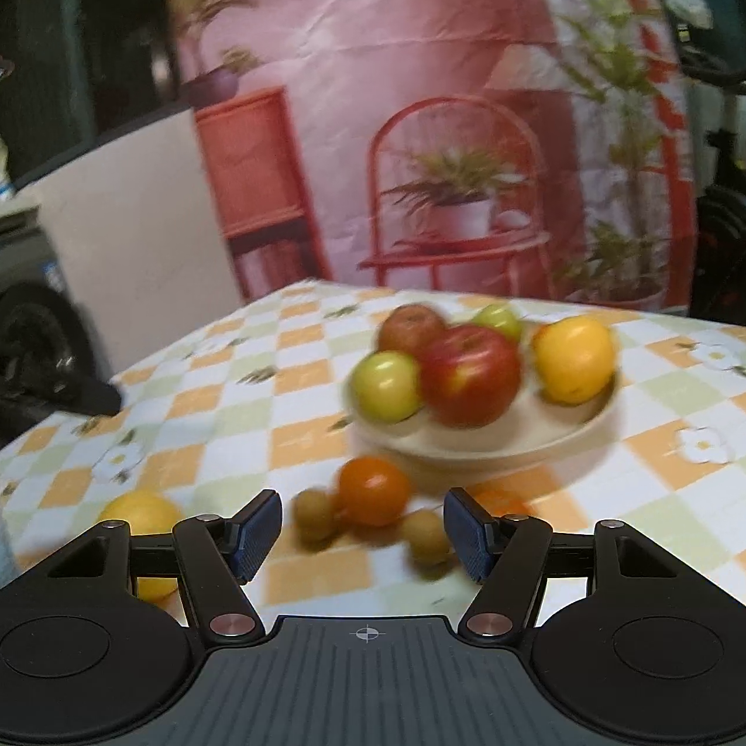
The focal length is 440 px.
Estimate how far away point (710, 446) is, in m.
0.21
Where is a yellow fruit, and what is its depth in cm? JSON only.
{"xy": [576, 357], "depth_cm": 24.8}
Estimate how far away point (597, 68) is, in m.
0.72
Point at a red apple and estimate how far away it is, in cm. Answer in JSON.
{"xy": [470, 375], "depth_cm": 24.1}
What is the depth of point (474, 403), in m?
0.25
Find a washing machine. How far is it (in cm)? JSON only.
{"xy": [14, 313], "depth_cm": 89.8}
